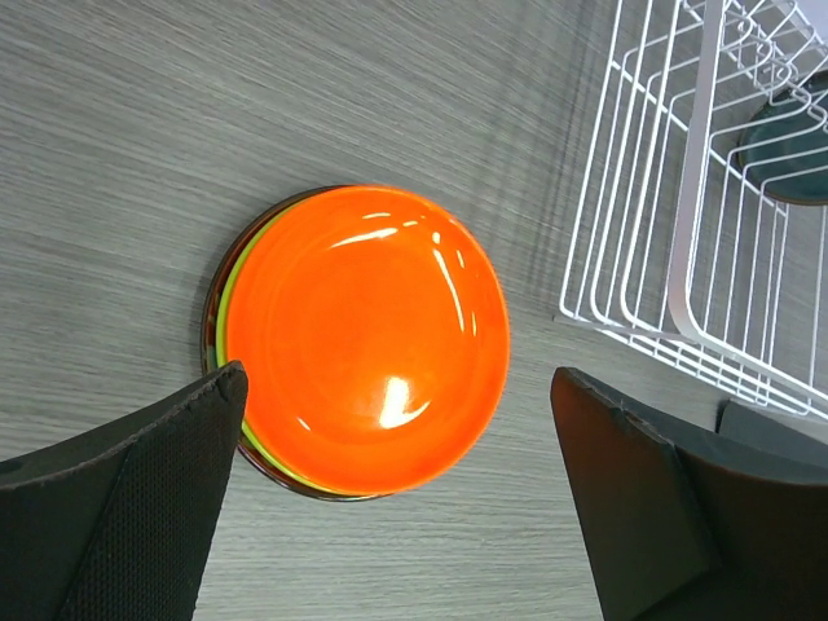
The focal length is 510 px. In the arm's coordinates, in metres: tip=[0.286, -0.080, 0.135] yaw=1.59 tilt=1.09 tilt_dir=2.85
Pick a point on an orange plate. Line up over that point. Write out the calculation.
Orange plate: pixel (369, 322)
Going straight down, the gripper lands at: (294, 377)
Error right in the image ≈ 0.039 m
Error up in the image ≈ 0.028 m
Image right, in the arm's axes = (cos(yaw), sin(yaw)) = (cos(1.59), sin(1.59)) = (-0.019, 1.000)
Image up, in the arm's axes = (-sin(yaw), cos(yaw)) = (-1.000, -0.019)
Move = error right × image right + error up × image up = 0.039 × (-0.019, 1.000) + 0.028 × (-1.000, -0.019) = (-0.029, 0.038) m
Target = tip + move = (0.286, -0.080) + (-0.029, 0.038) = (0.257, -0.042) m
Length of the move = √((-0.029)² + 0.038²) = 0.048 m
Lined up to begin with (within 0.02 m)? 0.048 ≥ 0.02, so no
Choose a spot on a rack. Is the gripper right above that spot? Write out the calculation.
Rack: pixel (694, 232)
Going straight down, the gripper lands at: (294, 377)
Error right in the image ≈ 0.162 m
Error up in the image ≈ 0.069 m
Image right, in the arm's axes = (cos(yaw), sin(yaw)) = (cos(1.59), sin(1.59)) = (-0.019, 1.000)
Image up, in the arm's axes = (-sin(yaw), cos(yaw)) = (-1.000, -0.019)
Move = error right × image right + error up × image up = 0.162 × (-0.019, 1.000) + 0.069 × (-1.000, -0.019) = (-0.072, 0.161) m
Target = tip + move = (0.286, -0.080) + (-0.072, 0.161) = (0.214, 0.081) m
Length of the move = √((-0.072)² + 0.161²) = 0.176 m
Lined up (within 0.02 m)? 0.176 ≥ 0.02, so no
